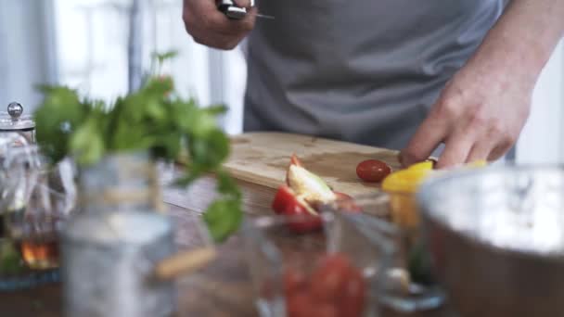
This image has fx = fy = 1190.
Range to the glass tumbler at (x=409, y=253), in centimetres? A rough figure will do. I'd estimate 84 centimetres.
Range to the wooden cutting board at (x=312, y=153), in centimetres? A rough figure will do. I'd estimate 141 centimetres.
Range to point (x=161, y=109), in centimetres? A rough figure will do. I'd estimate 83 centimetres.
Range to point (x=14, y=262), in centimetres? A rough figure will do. I'd estimate 93 centimetres.
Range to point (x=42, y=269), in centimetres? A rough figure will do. I'd estimate 93 centimetres.
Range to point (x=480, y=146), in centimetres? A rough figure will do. I'd estimate 120 centimetres.
